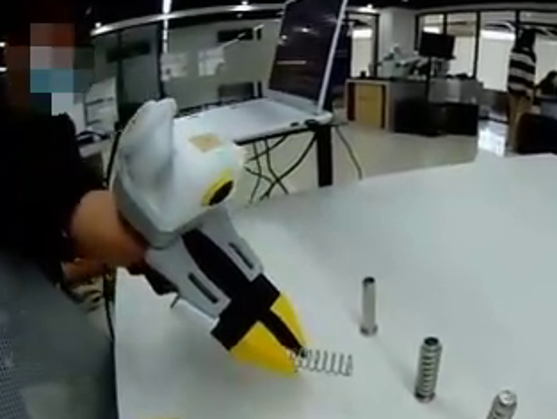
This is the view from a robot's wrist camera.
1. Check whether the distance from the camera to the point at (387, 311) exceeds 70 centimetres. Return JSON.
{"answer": false}
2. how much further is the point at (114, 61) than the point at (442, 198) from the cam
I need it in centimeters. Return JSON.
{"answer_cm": 475}
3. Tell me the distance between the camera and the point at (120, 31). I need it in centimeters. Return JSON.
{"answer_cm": 524}
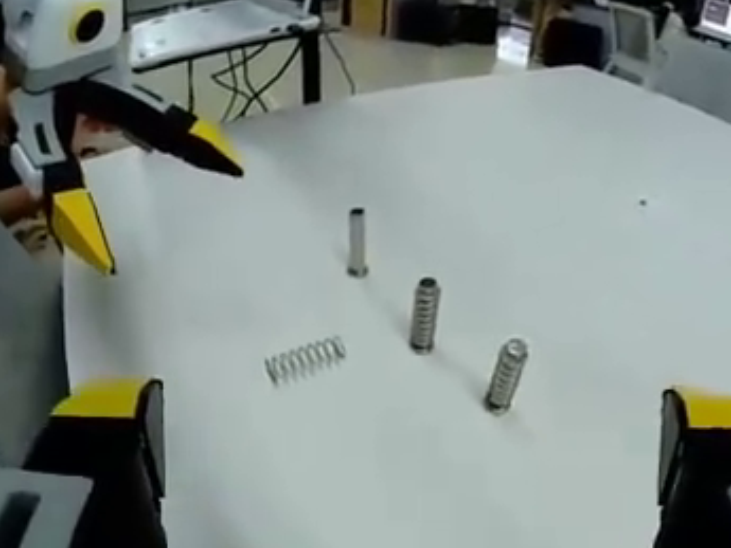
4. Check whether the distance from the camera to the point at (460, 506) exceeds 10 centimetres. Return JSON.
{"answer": true}
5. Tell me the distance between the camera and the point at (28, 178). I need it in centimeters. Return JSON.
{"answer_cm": 18}
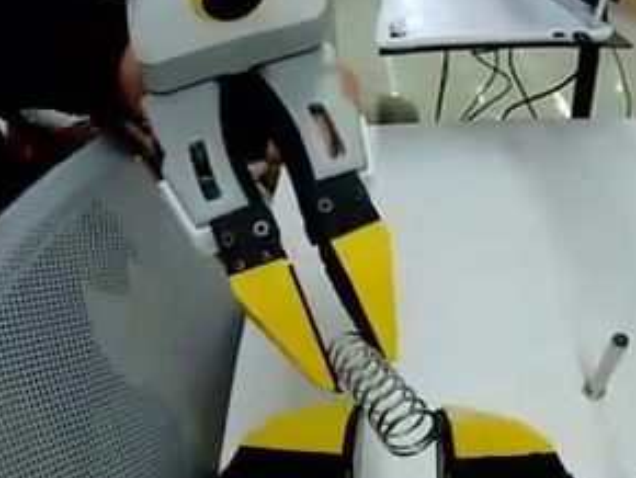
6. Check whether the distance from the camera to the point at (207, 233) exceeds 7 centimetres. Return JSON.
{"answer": true}
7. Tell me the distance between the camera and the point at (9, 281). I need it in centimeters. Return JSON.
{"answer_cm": 22}
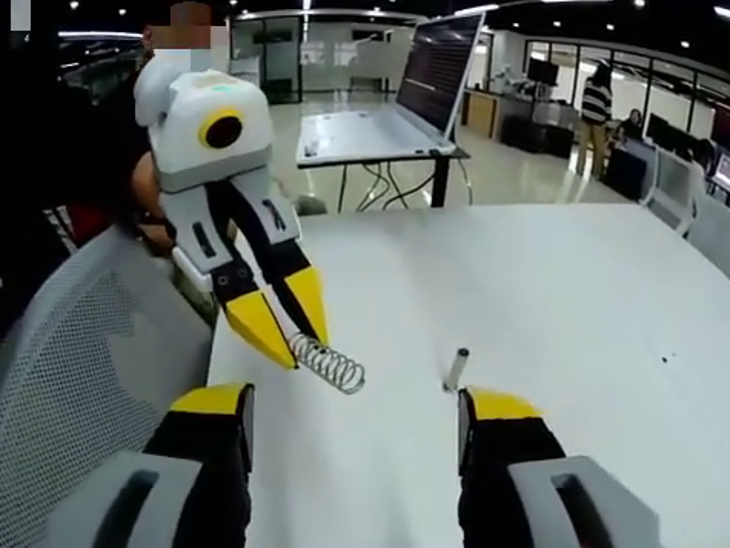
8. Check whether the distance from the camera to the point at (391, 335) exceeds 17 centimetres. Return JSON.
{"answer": true}
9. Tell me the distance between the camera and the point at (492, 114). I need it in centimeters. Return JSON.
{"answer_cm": 409}
